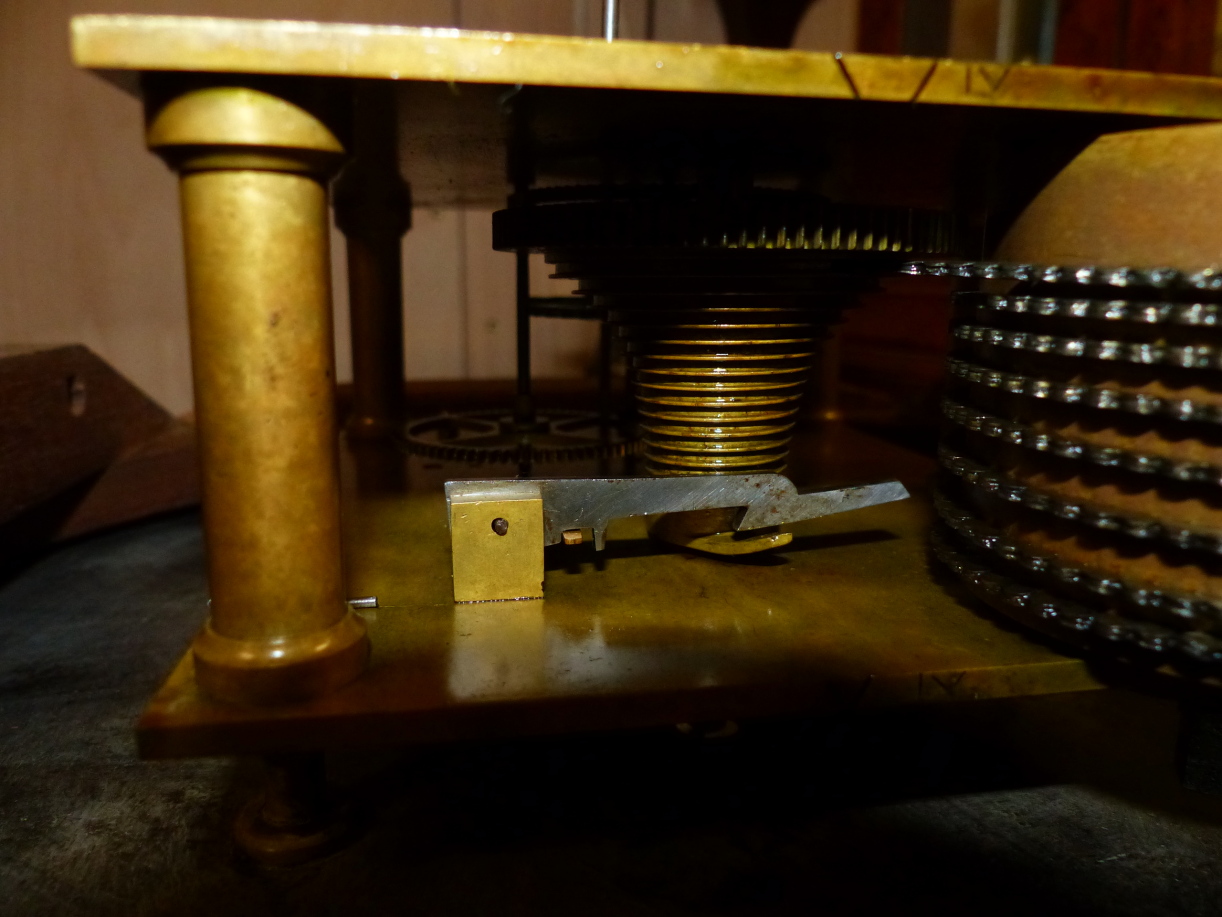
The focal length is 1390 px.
the large gear wheel @ (717, 298) maximum length: 2.9 inches
the large gear wheel @ (717, 298) distance from viewpoint: 8.6 inches
